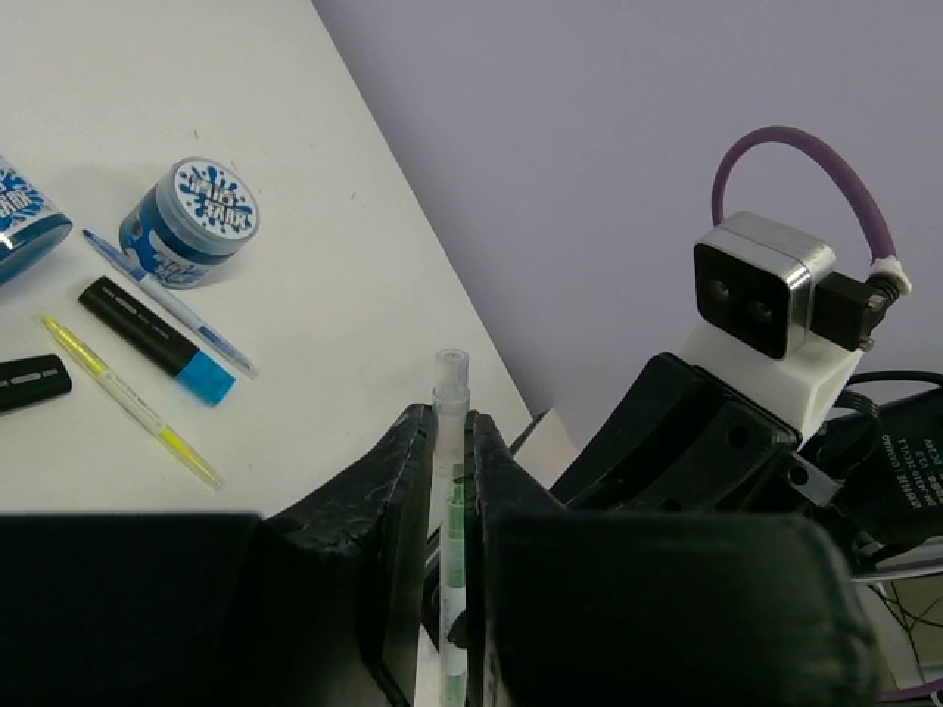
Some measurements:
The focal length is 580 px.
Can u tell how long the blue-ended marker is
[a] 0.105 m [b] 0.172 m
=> [a] 0.105 m
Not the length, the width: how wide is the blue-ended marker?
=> 0.024 m
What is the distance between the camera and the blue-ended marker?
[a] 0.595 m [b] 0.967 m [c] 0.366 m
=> [c] 0.366 m
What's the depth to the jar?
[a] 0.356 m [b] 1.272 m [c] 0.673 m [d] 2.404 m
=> [a] 0.356 m
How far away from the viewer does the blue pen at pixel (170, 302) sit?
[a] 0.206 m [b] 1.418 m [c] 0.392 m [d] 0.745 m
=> [c] 0.392 m
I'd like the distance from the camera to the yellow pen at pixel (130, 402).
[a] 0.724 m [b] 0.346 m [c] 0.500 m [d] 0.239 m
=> [b] 0.346 m
